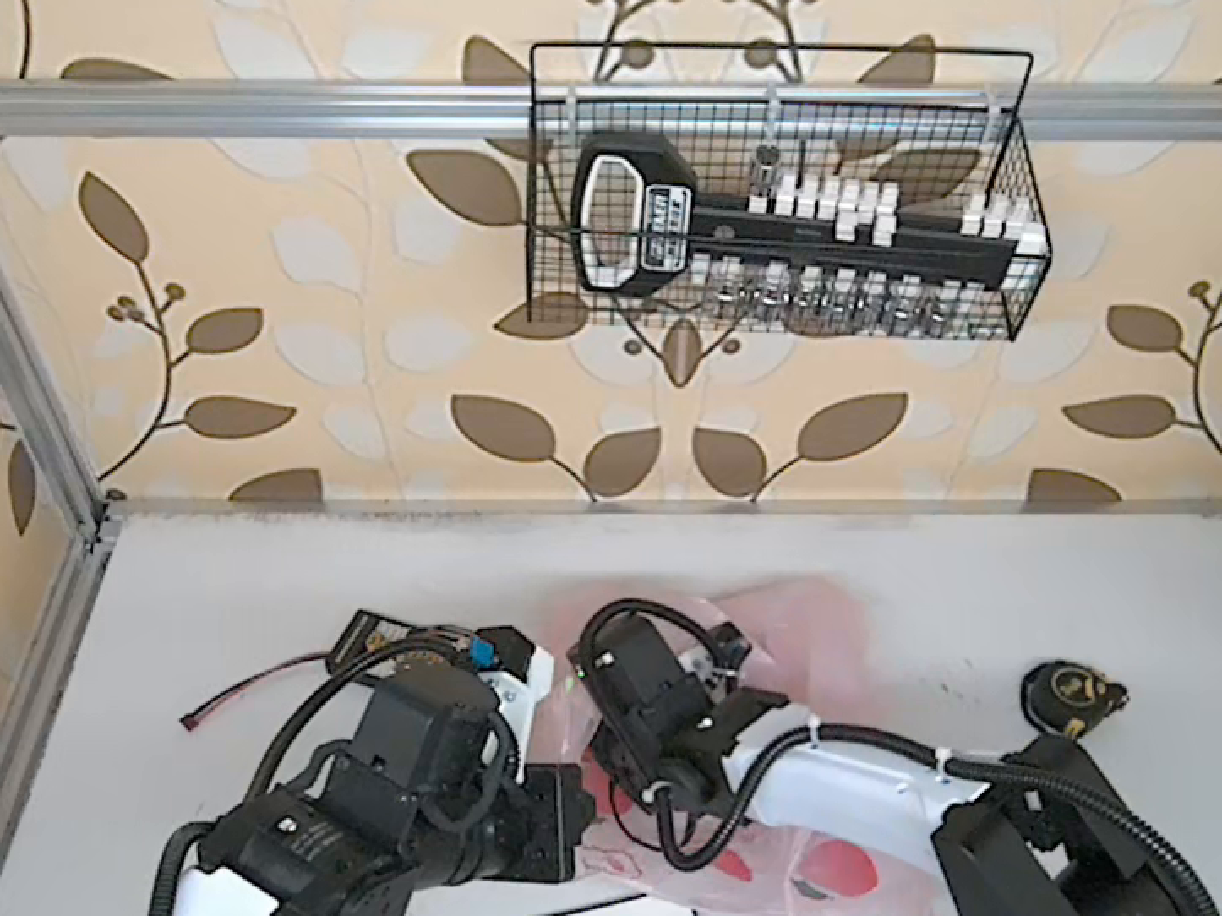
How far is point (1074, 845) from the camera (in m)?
0.63
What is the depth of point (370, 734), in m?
0.61
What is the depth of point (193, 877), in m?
0.55
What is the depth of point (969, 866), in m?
0.57
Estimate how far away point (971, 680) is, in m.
1.10
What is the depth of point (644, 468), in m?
1.24
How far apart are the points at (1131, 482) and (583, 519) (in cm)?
54.9
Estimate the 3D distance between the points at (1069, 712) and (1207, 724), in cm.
13.1
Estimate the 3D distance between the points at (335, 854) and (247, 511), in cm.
74.6
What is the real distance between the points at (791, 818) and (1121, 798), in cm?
18.3
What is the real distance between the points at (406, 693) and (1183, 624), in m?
0.83
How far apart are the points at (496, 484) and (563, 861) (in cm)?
62.6
